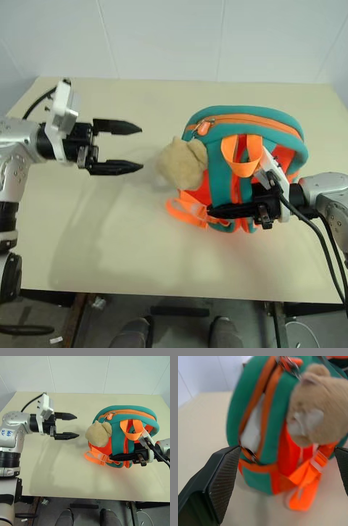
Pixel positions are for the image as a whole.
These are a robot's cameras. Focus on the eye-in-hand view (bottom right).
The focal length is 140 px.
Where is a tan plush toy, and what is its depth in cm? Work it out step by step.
Pixel: (324, 412)
Edges: (299, 446), (342, 378)
Span in pixels = sqrt((342 - 299)**2 + (446 - 378)**2) = 80 px
Actual span ~ 7.3 cm
Depth = focal length * actual span / span in pixels = 140 * 7.3 / 80 = 12.8 cm
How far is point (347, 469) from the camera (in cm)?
8.7
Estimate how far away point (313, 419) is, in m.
0.123
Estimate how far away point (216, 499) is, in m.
0.064
